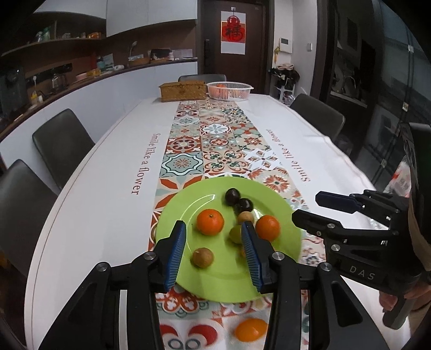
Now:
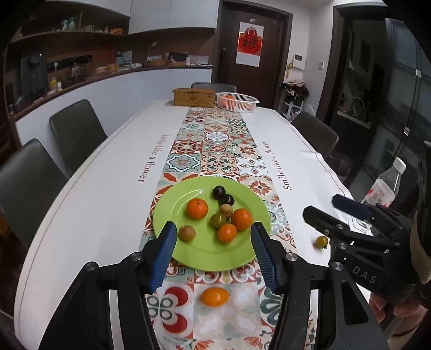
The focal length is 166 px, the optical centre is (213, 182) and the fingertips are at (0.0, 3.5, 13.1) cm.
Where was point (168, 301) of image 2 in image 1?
[194, 343]
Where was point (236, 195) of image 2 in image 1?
[254, 197]
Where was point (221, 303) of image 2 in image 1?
[259, 336]
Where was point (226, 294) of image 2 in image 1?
[263, 325]
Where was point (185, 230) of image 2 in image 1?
[200, 255]
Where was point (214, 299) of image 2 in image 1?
[250, 333]
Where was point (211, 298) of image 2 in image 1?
[247, 333]
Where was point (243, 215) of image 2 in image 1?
[269, 223]
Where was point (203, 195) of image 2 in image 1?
[213, 202]
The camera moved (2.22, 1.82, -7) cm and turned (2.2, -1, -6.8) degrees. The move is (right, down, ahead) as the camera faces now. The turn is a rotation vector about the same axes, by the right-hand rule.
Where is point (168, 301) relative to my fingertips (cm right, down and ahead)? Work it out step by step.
Match in image 1: (194, 343)
Lens distortion: too large to triangulate
Depth by eye ≈ 18.9 cm
Right of the camera ≈ -6.6 cm
Down from the camera ≈ 17.3 cm
From the fingertips = (right, down, depth) - fingertips = (-6.6, 17.3, 18.9) - (0.0, 3.5, 13.1) = (-6.6, 13.8, 5.8) cm
Between the fingers? no
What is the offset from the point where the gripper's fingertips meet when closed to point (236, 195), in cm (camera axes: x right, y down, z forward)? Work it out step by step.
Match in image 1: (254, 197)
Lens distortion: small
Without the rotation = (254, 197) rotated by (-2.2, 1, 6.8) degrees = (255, 208)
Shift in x = 255 - 236 = 19 px
Pixels from centre = 255 - 213 = 42 px
Depth = (focal length * move right - pixels from centre * move ahead) / shift = (166 * 2.22 - 42 * (-7)) / 19 = (368.52 - (-294)) / 19 = 662.52 / 19 = 34.9 cm
Right of the camera = (x - centre x) * depth / focal length = (236 - 213) * 34.9 / 166 = 4.8 cm
Down from the camera = (y - centre y) * depth / focal length = (195 - 182) * 34.9 / 166 = 2.7 cm
From the fingertips = (right, down, depth) - fingertips = (4.8, 2.7, 34.9) - (0.0, 3.5, 13.1) = (4.8, -0.8, 21.8) cm
Between the fingers? no
